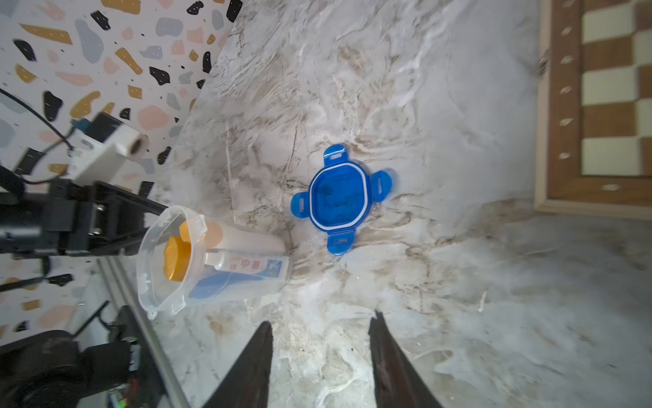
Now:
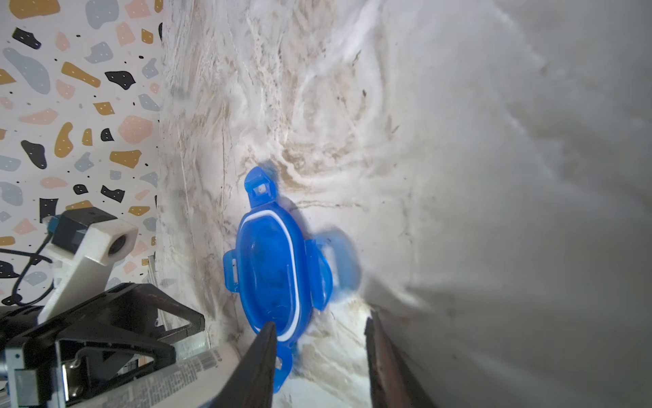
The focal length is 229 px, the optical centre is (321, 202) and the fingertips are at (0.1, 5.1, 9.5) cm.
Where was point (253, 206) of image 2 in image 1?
[328, 164]
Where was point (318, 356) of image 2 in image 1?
[371, 229]
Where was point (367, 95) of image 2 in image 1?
[409, 119]
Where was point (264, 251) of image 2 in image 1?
[332, 189]
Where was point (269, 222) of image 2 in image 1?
[344, 170]
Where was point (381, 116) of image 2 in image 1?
[414, 126]
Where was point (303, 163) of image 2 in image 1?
[370, 143]
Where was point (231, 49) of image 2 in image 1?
[315, 87]
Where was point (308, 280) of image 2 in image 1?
[371, 192]
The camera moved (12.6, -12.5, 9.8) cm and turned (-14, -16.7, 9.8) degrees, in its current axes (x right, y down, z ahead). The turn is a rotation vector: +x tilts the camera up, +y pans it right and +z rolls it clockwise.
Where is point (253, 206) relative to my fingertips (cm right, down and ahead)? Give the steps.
Same point in image 1: (328, 164)
Lens distortion: small
Without the rotation = (328, 164) rotated by (14, 16.7, -9.8) degrees = (388, 92)
Shift in x = 388 - 253 = 135 px
Pixels from centre = 388 - 321 = 67 px
Depth = (focal length * move right - pixels from centre * move ahead) / shift = (229 * 12.6 - 67 * 9.8) / 135 = (2885.4 - 656.6) / 135 = 2228.8 / 135 = 16.5 cm
Right of the camera = (x - centre x) * depth / focal length = (253 - 321) * 16.5 / 229 = -4.9 cm
Down from the camera = (y - centre y) * depth / focal length = (206 - 202) * 16.5 / 229 = 0.3 cm
Offset = (right, down, depth) - fingertips = (-4.9, 0.3, 16.5) - (0.1, 5.1, 9.5) = (-5.0, -4.8, 7.0) cm
Between the fingers? no
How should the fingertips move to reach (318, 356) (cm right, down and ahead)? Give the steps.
Same point in image 1: (371, 229)
Lens distortion: small
Without the rotation = (371, 229) rotated by (14, 16.7, -9.8) degrees = (448, 156)
Shift in y = 156 - 356 = -200 px
Pixels from centre = 156 - 202 = -46 px
Depth = (focal length * move down - pixels from centre * move ahead) / shift = (229 * (-12.5) - (-46) * 9.8) / (-200) = (-2862.5 - (-450.8)) / (-200) = -2411.7 / (-200) = 12.1 cm
Right of the camera ~ -0.2 cm
Down from the camera ~ 7.6 cm
Offset = (right, down, depth) - fingertips = (-0.2, 7.6, 12.1) - (0.1, 5.1, 9.5) = (-0.3, 2.5, 2.6) cm
Between the fingers? no
